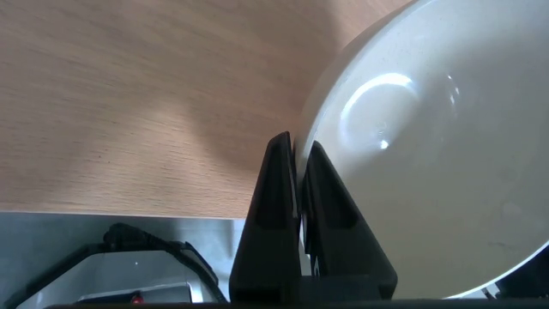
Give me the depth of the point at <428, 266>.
159 mm
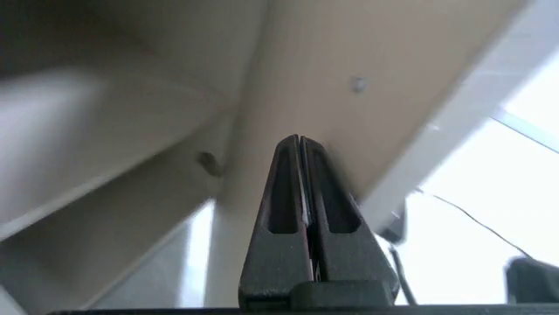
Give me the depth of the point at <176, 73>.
520 mm
